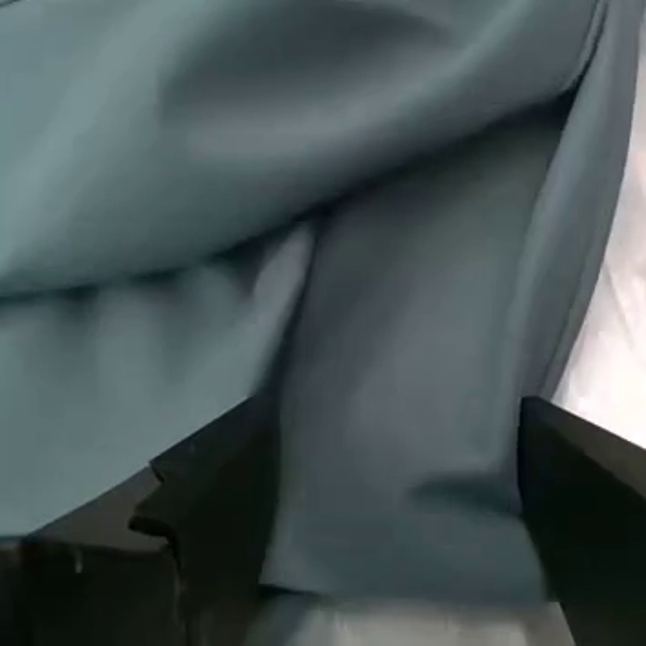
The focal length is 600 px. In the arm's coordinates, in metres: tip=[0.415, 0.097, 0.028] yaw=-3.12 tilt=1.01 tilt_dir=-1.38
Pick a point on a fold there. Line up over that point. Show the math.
Fold there: pixel (409, 354)
Where the gripper would land: (402, 438)
Error right in the image ~ 0.003 m
Error up in the image ~ 0.017 m
Image right, in the arm's axes = (cos(yaw), sin(yaw)) = (cos(-3.12), sin(-3.12)) = (-1.000, -0.022)
Image up, in the arm's axes = (-sin(yaw), cos(yaw)) = (0.022, -1.000)
Move = error right * image right + error up * image up = 0.003 * (-1.000, -0.022) + 0.017 * (0.022, -1.000) = (-0.003, -0.017) m
Goal = tip + move = (0.415, 0.097) + (-0.003, -0.017) = (0.412, 0.080) m
Length of the move = sqrt((-0.003)**2 + (-0.017)**2) = 0.017 m
Already lined up (within 0.02 m)? 0.017 < 0.02, so yes
